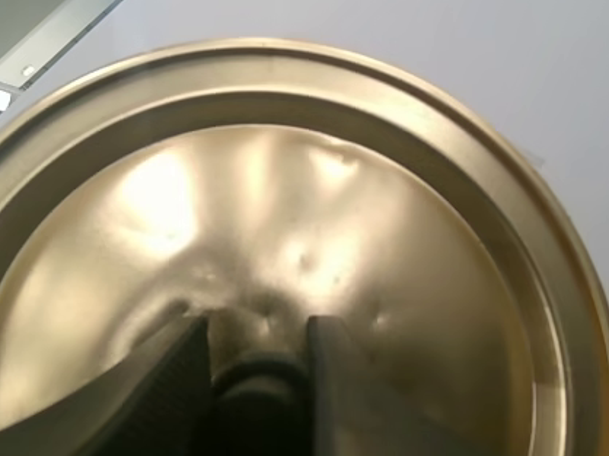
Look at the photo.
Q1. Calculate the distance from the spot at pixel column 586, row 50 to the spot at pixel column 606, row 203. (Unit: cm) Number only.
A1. 10

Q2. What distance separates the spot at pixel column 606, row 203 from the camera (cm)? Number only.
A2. 32

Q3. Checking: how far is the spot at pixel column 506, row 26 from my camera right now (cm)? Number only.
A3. 35

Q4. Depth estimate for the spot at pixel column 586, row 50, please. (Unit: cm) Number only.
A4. 35

